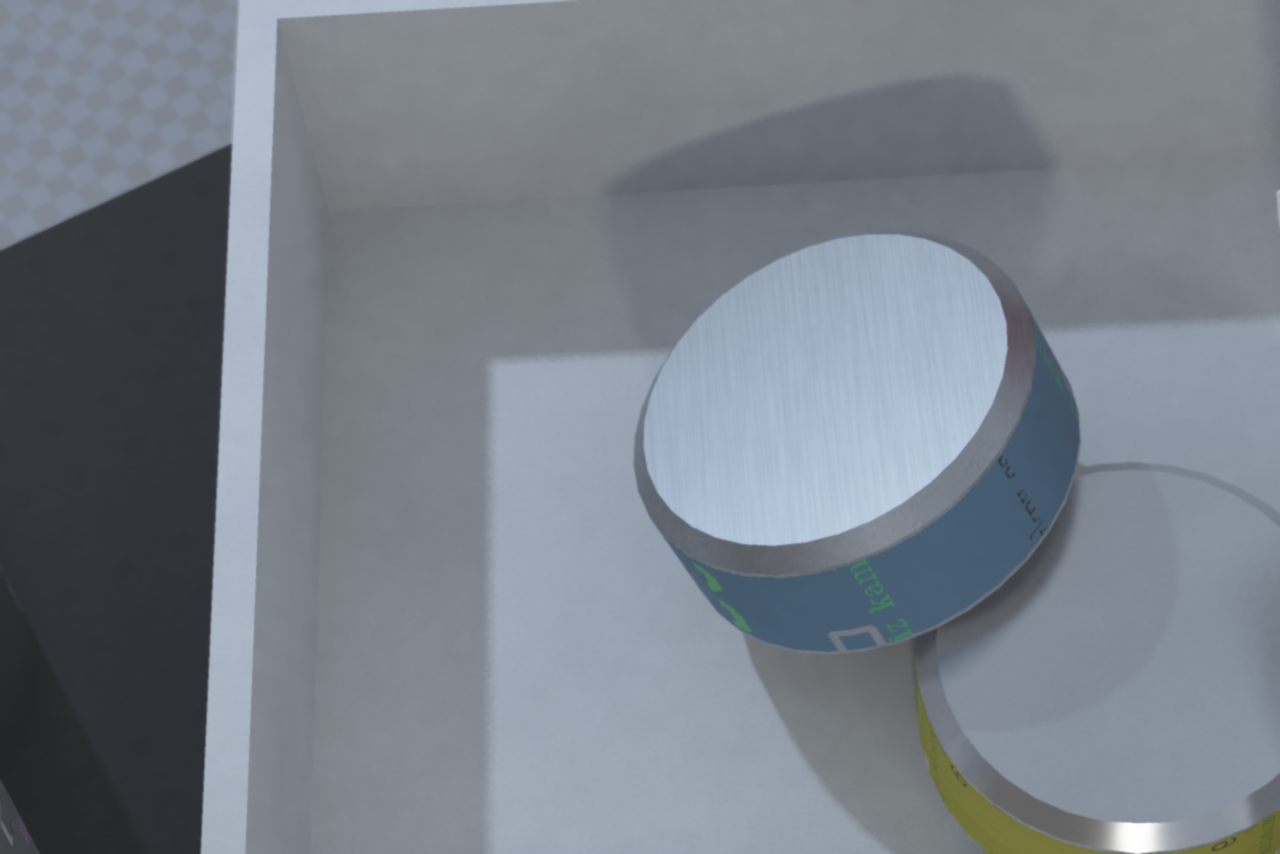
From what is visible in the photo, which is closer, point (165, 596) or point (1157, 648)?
point (1157, 648)

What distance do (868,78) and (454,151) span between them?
0.092 meters

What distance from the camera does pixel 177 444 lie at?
2.723 ft

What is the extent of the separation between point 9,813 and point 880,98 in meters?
0.267

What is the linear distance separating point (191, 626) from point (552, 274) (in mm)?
111

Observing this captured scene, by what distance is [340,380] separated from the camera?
831mm

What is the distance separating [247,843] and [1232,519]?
205 mm

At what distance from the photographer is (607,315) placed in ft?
2.738

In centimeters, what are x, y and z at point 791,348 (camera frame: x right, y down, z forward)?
(3.0, -1.6, 76.4)

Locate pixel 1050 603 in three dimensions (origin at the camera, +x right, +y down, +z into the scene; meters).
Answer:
(0.080, 0.034, 0.752)

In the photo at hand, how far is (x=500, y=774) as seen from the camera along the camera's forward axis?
781 millimetres

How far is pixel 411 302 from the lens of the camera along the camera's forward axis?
0.840m

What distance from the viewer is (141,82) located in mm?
1656

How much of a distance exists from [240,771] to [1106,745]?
0.542 feet

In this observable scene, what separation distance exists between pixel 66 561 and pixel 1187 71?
259mm

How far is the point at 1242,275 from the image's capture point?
82.7cm

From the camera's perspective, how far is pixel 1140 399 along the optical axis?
0.813 meters

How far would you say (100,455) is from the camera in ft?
2.724

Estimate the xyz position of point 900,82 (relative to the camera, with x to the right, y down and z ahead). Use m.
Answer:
(0.055, -0.073, 0.815)

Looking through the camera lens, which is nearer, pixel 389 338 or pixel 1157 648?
pixel 1157 648

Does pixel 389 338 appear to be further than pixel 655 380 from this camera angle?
Yes
